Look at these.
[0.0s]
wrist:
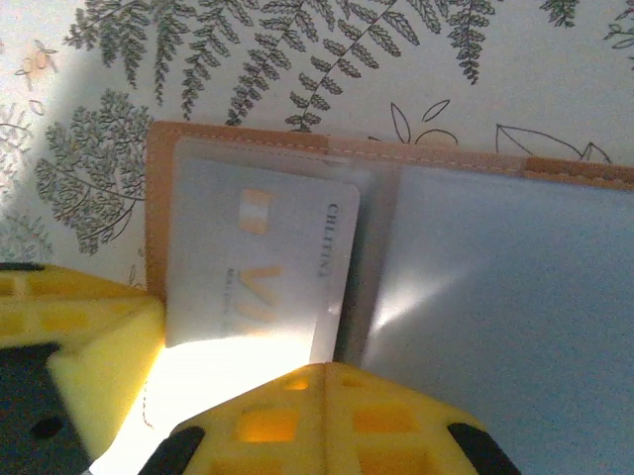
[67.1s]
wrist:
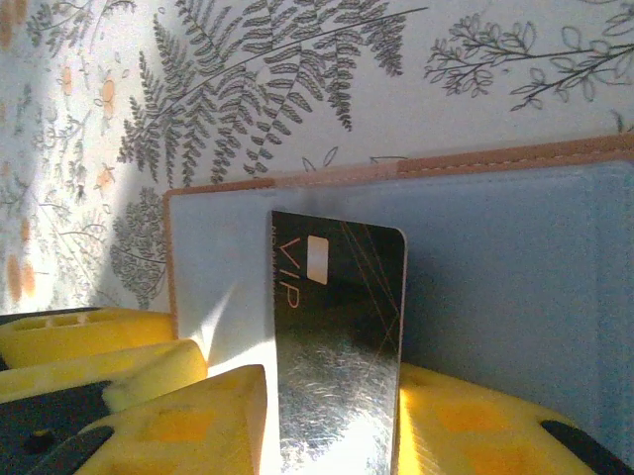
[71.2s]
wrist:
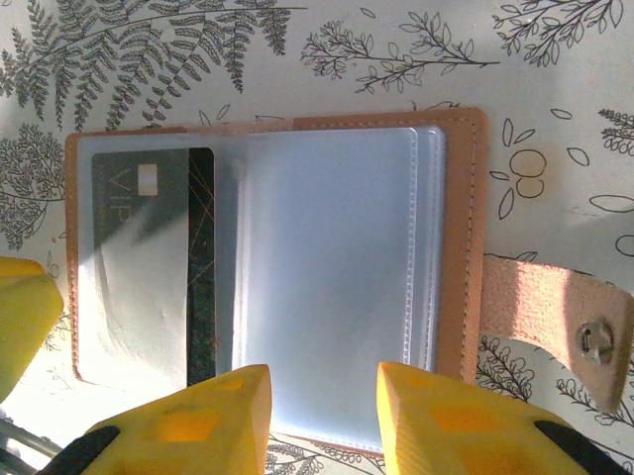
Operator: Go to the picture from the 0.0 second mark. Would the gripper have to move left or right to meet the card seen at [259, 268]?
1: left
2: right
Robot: 1
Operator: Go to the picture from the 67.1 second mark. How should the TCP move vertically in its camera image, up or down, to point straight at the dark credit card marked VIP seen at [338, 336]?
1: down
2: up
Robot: 2
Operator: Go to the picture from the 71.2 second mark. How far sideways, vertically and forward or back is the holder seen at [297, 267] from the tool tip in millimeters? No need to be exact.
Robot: left 8 mm, up 13 mm, forward 35 mm
